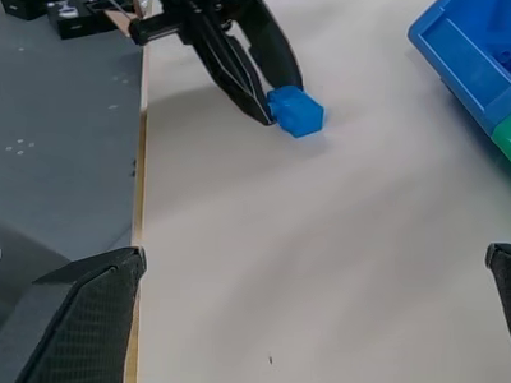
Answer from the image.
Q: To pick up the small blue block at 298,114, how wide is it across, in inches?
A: around 1.0 inches
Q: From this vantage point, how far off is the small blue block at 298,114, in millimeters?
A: around 276 millimeters
